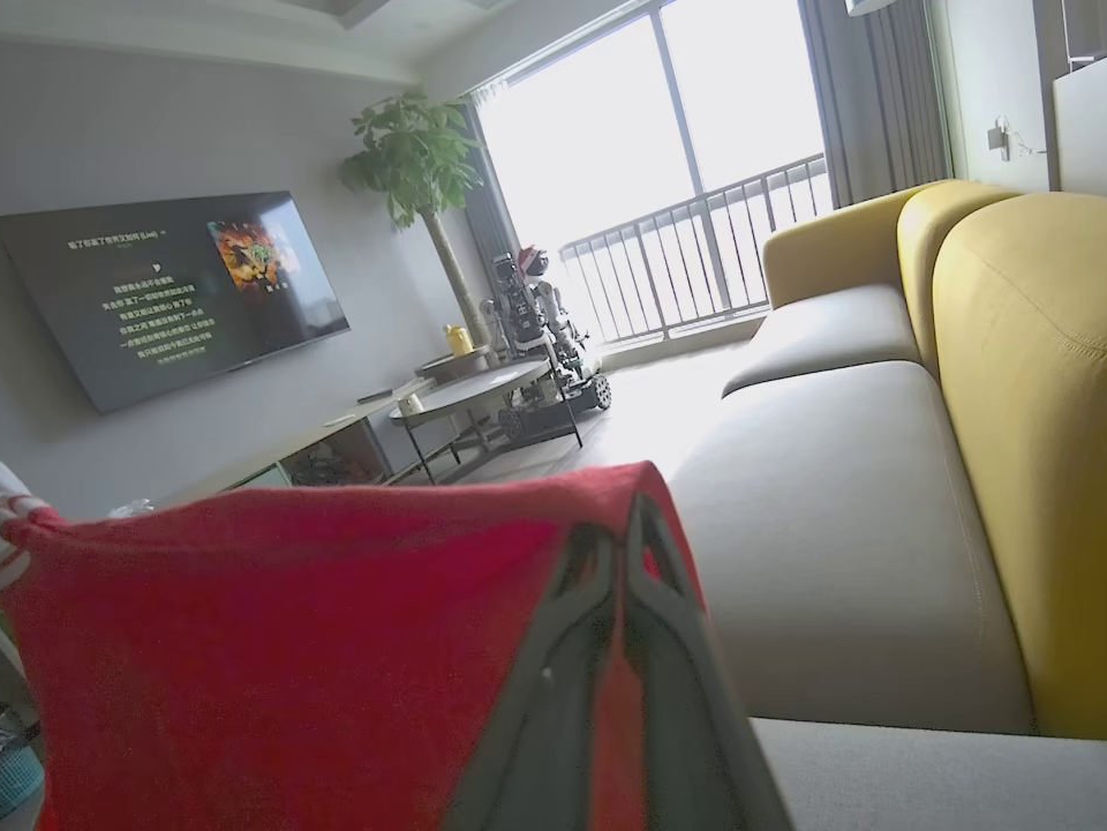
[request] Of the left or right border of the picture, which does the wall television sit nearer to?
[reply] left
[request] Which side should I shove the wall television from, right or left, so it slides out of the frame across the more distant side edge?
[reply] left
